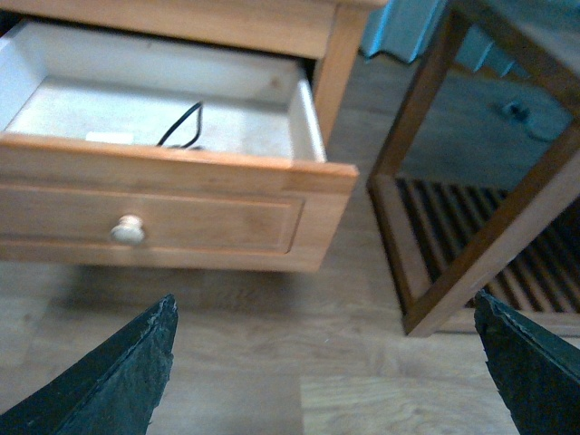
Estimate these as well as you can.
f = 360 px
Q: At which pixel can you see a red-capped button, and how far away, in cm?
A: I'd need a view that shows the red-capped button, and this one doesn't.
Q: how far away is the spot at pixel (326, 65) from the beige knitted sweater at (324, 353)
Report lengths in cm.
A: I can't answer that: there isn't a beige knitted sweater in the photo.
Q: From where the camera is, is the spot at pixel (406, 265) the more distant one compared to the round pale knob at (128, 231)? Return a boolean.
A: True
